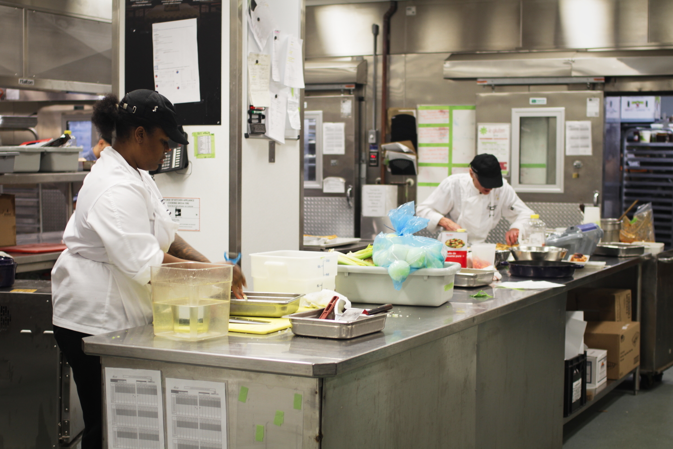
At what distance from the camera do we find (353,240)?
16.9 feet

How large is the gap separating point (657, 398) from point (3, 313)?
13.8 ft

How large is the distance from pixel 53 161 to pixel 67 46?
157 cm

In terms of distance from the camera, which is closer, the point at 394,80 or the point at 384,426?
the point at 384,426

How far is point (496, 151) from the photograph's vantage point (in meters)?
6.50

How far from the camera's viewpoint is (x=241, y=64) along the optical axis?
323 cm

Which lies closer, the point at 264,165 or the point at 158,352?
the point at 158,352

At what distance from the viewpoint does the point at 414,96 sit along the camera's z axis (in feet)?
23.6

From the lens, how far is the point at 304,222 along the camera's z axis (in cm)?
735

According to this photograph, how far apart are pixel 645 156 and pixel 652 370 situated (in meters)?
4.14

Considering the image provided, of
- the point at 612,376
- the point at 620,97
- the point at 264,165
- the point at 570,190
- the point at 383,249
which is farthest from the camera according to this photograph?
the point at 620,97

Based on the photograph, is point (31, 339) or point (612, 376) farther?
point (612, 376)

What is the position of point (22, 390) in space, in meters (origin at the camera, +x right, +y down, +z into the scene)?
(-1.45, 0.77, 3.00)

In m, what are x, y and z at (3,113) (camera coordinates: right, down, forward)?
(-3.61, -1.20, 7.05)

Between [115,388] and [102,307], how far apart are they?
33 centimetres

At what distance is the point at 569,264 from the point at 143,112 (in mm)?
2360

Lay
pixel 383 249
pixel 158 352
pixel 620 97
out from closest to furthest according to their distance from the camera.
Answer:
pixel 158 352 → pixel 383 249 → pixel 620 97

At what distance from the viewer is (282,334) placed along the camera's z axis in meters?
2.01

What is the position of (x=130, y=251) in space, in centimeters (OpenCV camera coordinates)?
(-64, 8, 201)

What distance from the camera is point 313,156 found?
7.20m

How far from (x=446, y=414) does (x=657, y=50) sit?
548cm

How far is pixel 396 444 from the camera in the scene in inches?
80.8

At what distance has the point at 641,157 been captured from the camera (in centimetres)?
798
